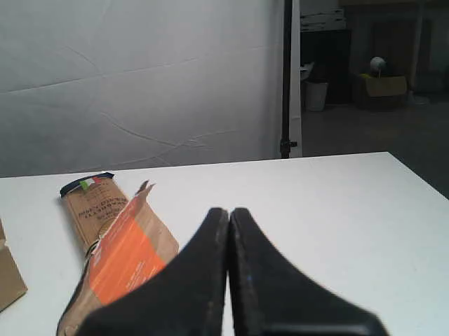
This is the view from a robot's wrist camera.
Determine the displacement, expressed in the gripper frame, that brings the fingertips to the brown pouch near (122, 262). A rough figure will do. left: 63 millimeters; down: 63 millimeters; forward: 77 millimeters
